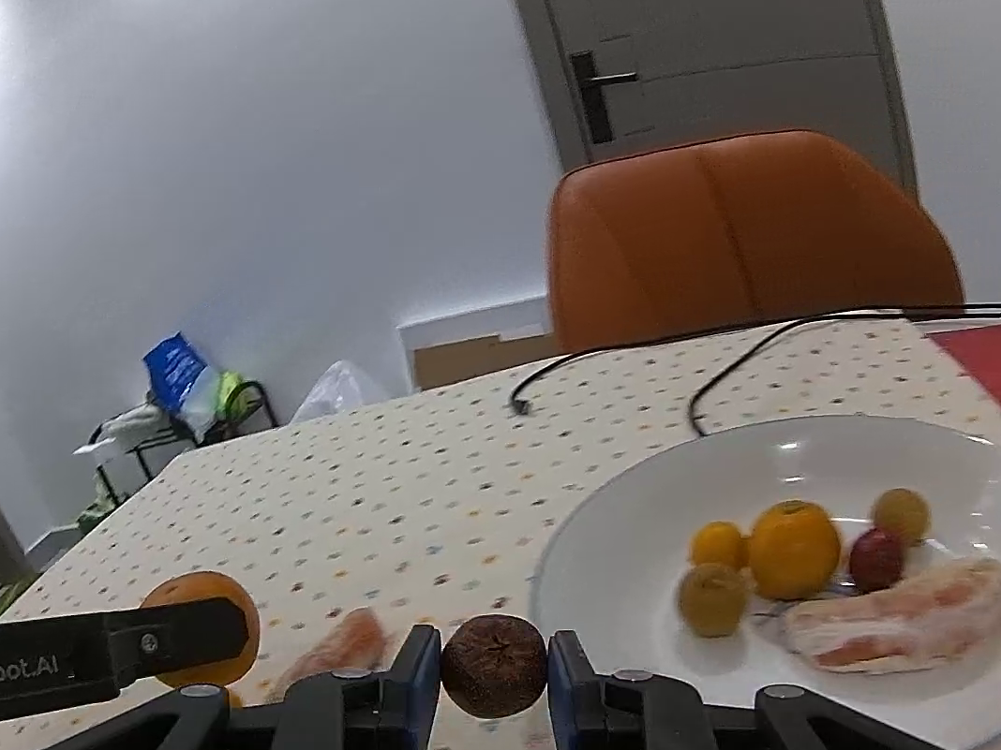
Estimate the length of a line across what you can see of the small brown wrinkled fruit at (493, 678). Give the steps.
Actual size ≈ 2.0 cm
Edge pixels: (493, 614), (493, 718)
Size in pixels = 718 - 614 = 104 px
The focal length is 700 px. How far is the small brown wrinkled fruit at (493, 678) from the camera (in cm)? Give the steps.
Depth = focal length · actual size / size in pixels = 700 · 2.0 / 104 = 13.5 cm
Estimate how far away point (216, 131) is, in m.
1.679
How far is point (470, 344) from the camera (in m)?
1.810
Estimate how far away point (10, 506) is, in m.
2.430
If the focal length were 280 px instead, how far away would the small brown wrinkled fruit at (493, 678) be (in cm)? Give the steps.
Depth = focal length · actual size / size in pixels = 280 · 2.0 / 104 = 5.4 cm
